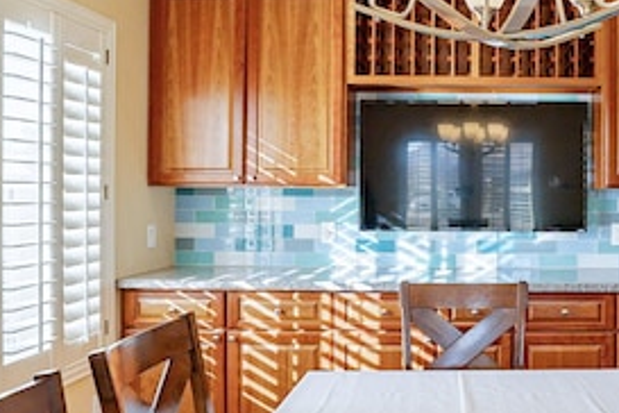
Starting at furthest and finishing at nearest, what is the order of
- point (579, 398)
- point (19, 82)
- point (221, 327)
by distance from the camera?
point (221, 327) > point (19, 82) > point (579, 398)

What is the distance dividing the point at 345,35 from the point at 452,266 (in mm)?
1353

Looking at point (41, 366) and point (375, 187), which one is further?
point (375, 187)

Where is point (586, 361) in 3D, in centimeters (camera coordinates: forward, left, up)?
(295, -129, -73)

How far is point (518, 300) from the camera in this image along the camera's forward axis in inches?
85.4

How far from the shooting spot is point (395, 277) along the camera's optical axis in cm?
339

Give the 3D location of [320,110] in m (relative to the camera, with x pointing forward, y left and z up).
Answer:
(3.48, -0.08, 0.49)

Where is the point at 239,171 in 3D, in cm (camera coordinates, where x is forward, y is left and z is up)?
(361, 32, 18)

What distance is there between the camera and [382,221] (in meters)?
3.61

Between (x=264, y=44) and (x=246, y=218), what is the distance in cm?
98

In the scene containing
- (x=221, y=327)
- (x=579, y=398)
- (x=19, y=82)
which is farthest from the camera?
(x=221, y=327)

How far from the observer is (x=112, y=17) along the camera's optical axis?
11.0 feet

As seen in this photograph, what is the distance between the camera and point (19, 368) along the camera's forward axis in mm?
2773

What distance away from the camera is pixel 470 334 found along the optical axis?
7.24 ft

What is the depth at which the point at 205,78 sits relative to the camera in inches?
143

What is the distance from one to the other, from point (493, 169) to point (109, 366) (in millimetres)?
2495

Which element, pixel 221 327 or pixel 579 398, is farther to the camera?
pixel 221 327

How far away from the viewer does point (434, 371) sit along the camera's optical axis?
210 centimetres

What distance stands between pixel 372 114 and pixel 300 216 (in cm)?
71

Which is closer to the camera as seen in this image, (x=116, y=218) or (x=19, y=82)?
(x=19, y=82)

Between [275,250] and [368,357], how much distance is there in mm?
946

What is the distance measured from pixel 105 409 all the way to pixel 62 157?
1808 millimetres

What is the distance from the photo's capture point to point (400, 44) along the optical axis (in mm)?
3480
